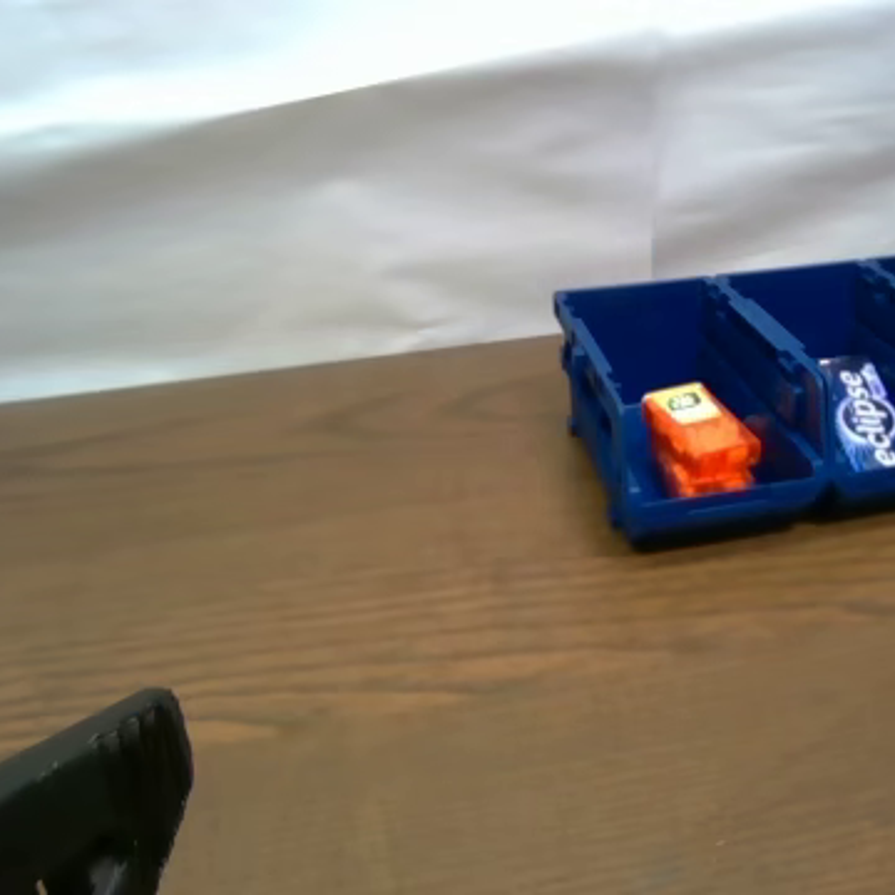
Along the gripper's forward direction, how far do the fingertips have left to the tray at (714,508)? Report lengths in centimetres. Leave out the unit.
26.1
Lateral shift needed to align the end effector with the tray at (714,508)? Report lengths in centimetres. Leave out the unit. Positive means right.
5.6
